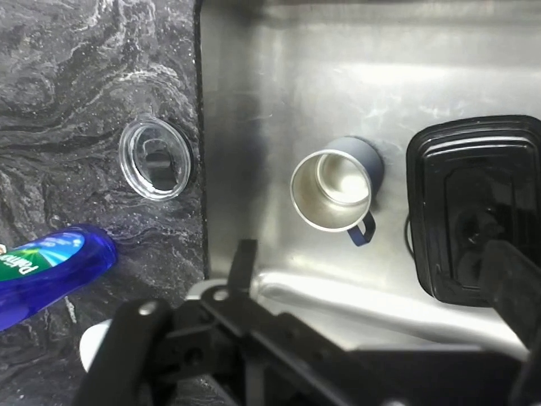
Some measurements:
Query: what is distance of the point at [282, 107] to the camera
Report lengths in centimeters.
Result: 54 cm
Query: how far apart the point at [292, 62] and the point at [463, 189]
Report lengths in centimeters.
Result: 25 cm
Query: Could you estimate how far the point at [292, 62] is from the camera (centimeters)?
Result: 51 cm
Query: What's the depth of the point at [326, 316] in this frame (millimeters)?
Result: 591 mm
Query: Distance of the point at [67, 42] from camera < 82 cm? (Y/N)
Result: Y
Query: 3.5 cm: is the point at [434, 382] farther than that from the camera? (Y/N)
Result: Y
